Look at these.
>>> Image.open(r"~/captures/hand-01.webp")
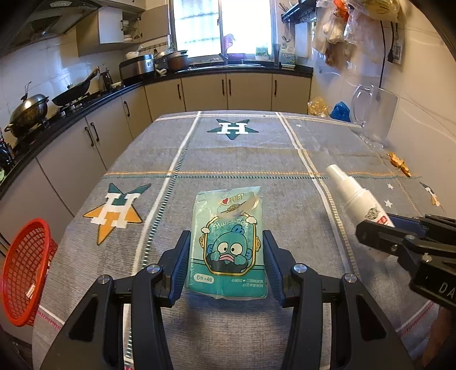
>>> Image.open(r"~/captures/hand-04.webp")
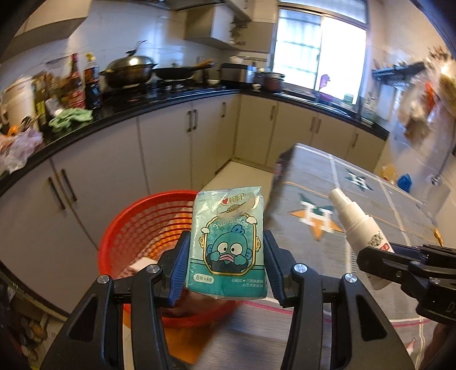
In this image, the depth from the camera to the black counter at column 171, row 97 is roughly 29 in.
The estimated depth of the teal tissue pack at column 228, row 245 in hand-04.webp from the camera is 4 in.
